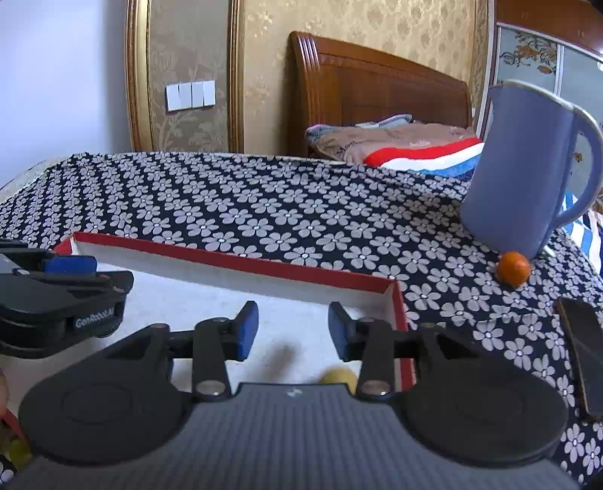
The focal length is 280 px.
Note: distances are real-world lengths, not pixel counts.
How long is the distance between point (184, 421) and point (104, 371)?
28mm

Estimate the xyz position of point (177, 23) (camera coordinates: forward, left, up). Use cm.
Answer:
(67.0, 38.2, 71.2)

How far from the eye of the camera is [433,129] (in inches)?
52.35

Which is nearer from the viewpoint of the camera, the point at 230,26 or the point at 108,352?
the point at 108,352

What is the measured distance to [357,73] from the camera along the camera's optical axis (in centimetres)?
113.4

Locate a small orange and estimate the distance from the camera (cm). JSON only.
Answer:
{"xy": [513, 270], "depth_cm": 24.6}

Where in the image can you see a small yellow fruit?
(339, 377)

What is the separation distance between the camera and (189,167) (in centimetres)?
48.2

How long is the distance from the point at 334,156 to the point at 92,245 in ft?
2.755

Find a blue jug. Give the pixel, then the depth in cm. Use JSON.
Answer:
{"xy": [524, 170], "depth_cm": 26.2}

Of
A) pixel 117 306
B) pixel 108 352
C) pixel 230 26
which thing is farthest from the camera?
pixel 230 26

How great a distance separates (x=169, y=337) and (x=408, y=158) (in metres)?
1.023

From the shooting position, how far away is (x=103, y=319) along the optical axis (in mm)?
113

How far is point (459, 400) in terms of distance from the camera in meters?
0.046

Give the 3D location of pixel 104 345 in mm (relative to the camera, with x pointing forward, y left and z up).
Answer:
(175, 150, -85)

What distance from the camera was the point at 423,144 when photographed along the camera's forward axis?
1.130 meters

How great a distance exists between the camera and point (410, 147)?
1.053m

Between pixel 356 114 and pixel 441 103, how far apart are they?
36.15 inches

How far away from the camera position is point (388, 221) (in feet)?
1.163

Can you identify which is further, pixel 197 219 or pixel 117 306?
pixel 197 219
